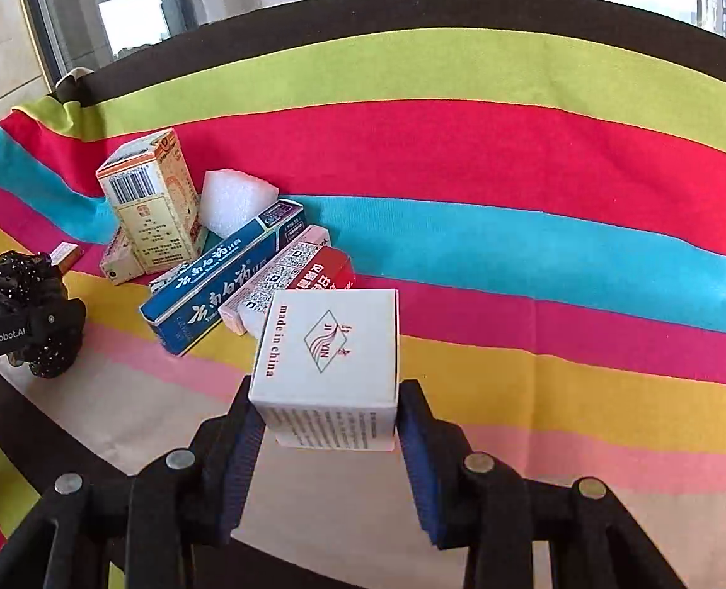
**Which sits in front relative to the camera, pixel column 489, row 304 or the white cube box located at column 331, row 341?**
The white cube box located at column 331, row 341 is nearer.

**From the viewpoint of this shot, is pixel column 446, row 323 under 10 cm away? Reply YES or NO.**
NO

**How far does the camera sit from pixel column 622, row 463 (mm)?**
Pixel column 622, row 463 sits about 134 mm away.

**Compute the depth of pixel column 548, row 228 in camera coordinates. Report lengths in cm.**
It's 21.3 cm away.

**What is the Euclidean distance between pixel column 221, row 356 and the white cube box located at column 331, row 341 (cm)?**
Close to 11.3 cm.

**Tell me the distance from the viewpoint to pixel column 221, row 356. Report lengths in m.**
0.201 m, roughly.

